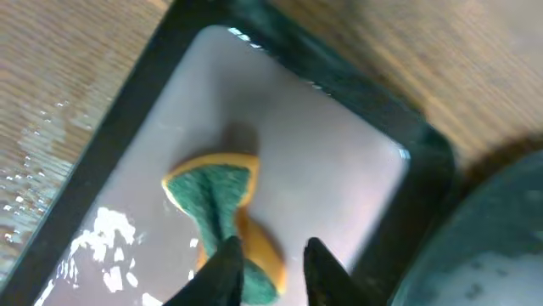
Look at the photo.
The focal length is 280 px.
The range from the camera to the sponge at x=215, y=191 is 16.2 cm.
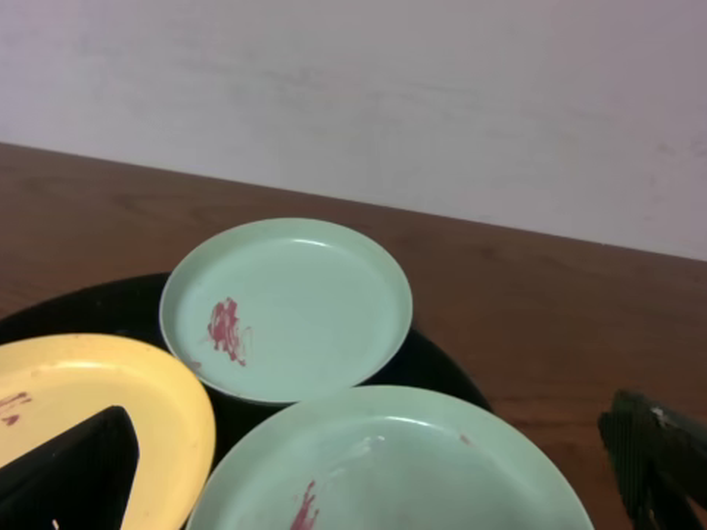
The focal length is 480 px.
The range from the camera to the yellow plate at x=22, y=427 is 27.1 cm.
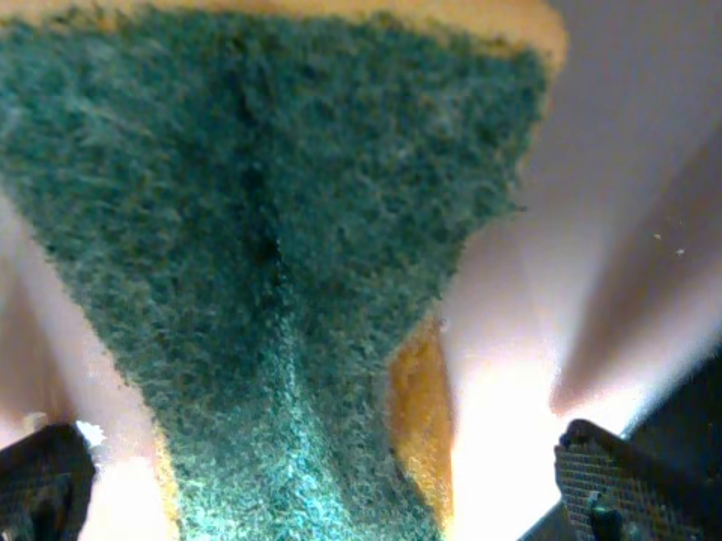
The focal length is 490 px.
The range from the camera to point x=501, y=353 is 9.3 cm.
